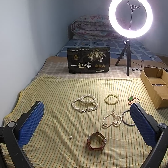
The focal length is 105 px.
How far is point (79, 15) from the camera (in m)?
1.553
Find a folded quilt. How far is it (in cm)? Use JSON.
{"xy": [92, 27], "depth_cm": 123.7}
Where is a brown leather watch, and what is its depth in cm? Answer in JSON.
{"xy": [96, 141], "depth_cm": 27.8}
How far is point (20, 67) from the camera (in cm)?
44.4
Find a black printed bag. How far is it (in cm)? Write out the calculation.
Location: (89, 62)
Edge pixels: (67, 60), (110, 59)
Apparent size = √((110 - 67)² + (60 - 59)²) = 43 px
Real size ≈ 24.2 cm
Depth = focal length · real size / apparent size = 105 · 24.2 / 43 = 59.1 cm
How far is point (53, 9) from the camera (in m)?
0.737
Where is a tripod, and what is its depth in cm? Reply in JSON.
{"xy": [128, 54], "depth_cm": 58.2}
